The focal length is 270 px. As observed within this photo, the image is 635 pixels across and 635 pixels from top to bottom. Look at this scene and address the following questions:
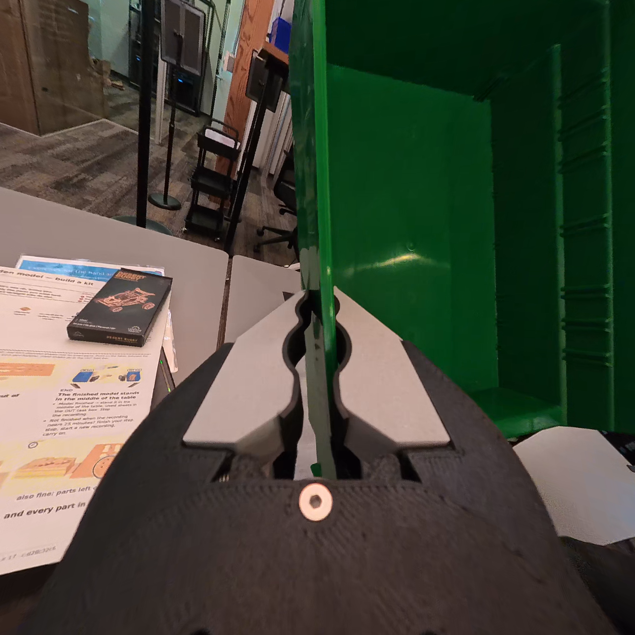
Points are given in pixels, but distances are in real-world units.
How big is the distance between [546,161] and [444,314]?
13.1 centimetres

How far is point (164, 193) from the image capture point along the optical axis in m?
2.386

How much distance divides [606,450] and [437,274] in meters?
1.078

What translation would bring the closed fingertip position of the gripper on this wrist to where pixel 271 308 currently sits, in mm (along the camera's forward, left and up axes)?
(513, 116, 8)

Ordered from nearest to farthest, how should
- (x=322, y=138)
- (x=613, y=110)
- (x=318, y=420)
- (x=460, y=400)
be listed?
1. (x=460, y=400)
2. (x=322, y=138)
3. (x=318, y=420)
4. (x=613, y=110)

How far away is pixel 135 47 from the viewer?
400.4 cm

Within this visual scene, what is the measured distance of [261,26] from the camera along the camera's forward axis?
6.411 feet

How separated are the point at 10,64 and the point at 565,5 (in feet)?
10.972

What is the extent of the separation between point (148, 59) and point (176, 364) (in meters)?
1.558

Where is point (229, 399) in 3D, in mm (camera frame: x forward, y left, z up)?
(74, 24, -23)

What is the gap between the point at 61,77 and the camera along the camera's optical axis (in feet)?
7.608

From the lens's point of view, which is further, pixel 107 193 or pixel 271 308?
pixel 107 193

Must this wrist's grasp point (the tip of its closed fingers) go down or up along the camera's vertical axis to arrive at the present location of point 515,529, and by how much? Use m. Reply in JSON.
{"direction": "down", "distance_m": 0.054}

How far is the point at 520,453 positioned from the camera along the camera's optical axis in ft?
2.071

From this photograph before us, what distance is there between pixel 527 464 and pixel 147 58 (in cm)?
204.6

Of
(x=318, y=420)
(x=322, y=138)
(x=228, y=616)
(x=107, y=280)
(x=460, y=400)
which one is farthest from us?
(x=107, y=280)

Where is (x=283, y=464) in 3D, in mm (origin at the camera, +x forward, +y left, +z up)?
(370, 47, -204)

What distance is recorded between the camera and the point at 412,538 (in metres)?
0.045

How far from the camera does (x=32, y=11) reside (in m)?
1.876

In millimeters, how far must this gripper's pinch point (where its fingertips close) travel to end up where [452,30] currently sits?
199

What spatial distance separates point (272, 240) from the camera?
7.469 ft

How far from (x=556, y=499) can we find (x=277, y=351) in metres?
0.802

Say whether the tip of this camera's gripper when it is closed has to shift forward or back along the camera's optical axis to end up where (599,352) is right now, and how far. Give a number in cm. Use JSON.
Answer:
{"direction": "forward", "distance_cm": 2.7}

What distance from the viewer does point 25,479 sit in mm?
239

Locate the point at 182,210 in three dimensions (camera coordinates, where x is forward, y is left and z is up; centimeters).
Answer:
(228.3, 116.1, 91.4)

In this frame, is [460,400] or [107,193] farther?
[107,193]

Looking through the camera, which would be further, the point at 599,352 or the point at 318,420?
the point at 599,352
